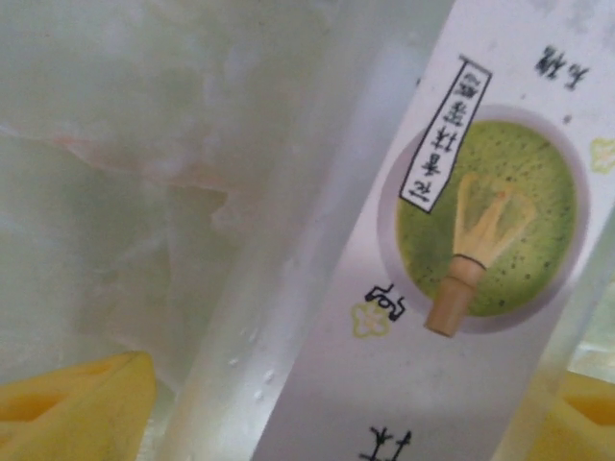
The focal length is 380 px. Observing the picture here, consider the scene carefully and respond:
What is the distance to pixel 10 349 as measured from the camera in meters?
0.096

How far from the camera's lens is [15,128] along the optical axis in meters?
0.090

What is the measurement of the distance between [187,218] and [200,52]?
42mm

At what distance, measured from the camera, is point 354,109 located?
0.102 m

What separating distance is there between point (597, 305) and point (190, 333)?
0.127m

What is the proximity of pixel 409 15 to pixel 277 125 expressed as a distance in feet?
0.154

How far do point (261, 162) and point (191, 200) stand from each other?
0.068ft

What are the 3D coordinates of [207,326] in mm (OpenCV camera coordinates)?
(-28, 26, 103)

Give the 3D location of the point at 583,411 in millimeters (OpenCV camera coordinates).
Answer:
(50, 33, 68)

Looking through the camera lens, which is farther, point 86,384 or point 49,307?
point 49,307

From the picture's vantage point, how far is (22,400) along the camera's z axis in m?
0.067

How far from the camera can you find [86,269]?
97mm

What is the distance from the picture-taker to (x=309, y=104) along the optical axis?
0.101m

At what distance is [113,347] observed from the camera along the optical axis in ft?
0.329

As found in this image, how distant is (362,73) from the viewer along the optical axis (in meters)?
0.102

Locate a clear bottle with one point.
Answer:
(288, 288)
